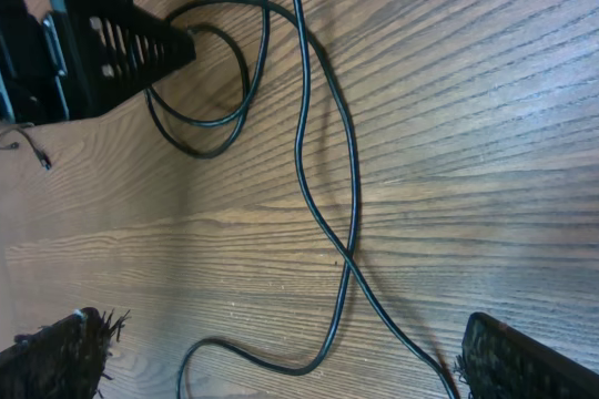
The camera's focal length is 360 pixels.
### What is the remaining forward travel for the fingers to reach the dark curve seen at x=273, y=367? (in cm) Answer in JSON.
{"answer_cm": 14.3}

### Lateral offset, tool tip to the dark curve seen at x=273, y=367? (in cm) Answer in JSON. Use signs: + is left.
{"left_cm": 1.6}

